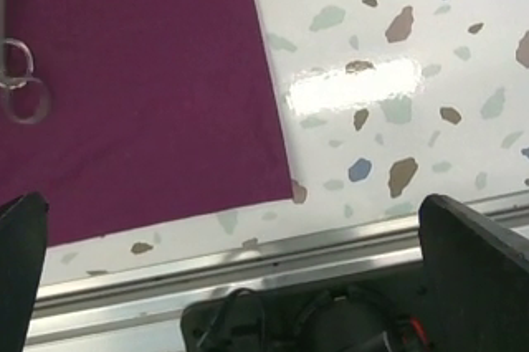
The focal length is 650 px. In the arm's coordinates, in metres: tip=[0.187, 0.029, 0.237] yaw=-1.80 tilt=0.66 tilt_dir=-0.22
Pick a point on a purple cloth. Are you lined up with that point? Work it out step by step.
Purple cloth: at (131, 5)
Spot straight below the gripper: (238, 79)
Gap right in the picture ≈ -0.059 m
Gap up in the picture ≈ 0.041 m
Picture right, in the arm's axes = (cos(yaw), sin(yaw)) = (cos(-1.80), sin(-1.80)) = (-0.227, -0.974)
Picture up, in the arm's axes = (-sin(yaw), cos(yaw)) = (0.974, -0.227)
Move = gap right × picture right + gap up × picture up = -0.059 × (-0.227, -0.974) + 0.041 × (0.974, -0.227) = (0.053, 0.048) m
New position = tip + move = (0.187, 0.029) + (0.053, 0.048) = (0.240, 0.077) m
Length of the move = √(0.053² + 0.048²) = 0.072 m
Lined up (within 0.02 m)? 0.072 ≥ 0.02, so no
